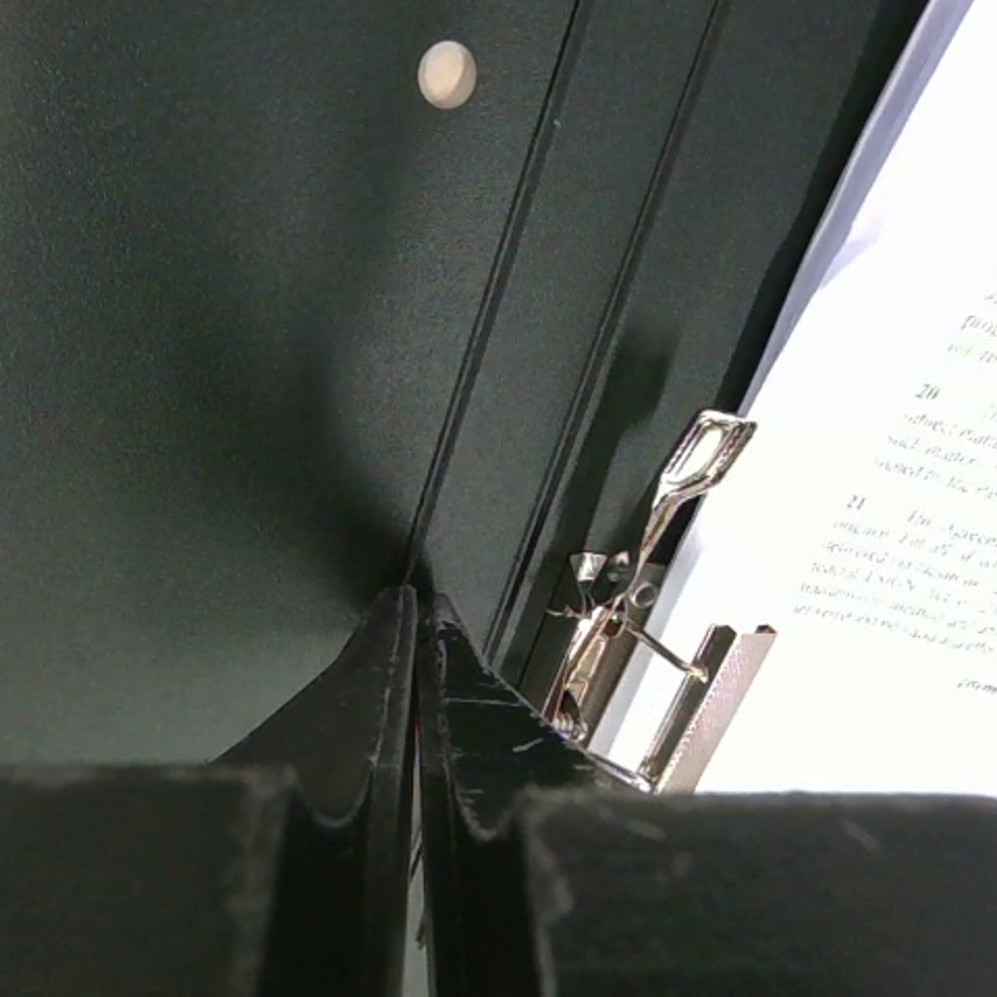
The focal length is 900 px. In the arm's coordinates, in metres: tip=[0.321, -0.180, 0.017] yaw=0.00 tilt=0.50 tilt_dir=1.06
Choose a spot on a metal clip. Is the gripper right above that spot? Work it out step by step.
Metal clip: pixel (719, 711)
Going straight down, the gripper lands at: (411, 615)
Offset right in the picture ≈ 0.047 m
Offset up in the picture ≈ -0.013 m
Picture right, in the arm's axes = (cos(yaw), sin(yaw)) = (cos(0.00), sin(0.00)) = (1.000, 0.000)
Picture up, in the arm's axes = (-sin(yaw), cos(yaw)) = (0.000, 1.000)
Move = offset right · picture right + offset up · picture up = 0.047 · (1.000, 0.000) + (-0.013) · (0.000, 1.000) = (0.047, -0.013) m
New position = tip + move = (0.321, -0.180) + (0.047, -0.013) = (0.368, -0.193) m
Distance to move = √(0.047² + (-0.013)²) = 0.049 m
Lined up (within 0.02 m)? 0.049 ≥ 0.02, so no
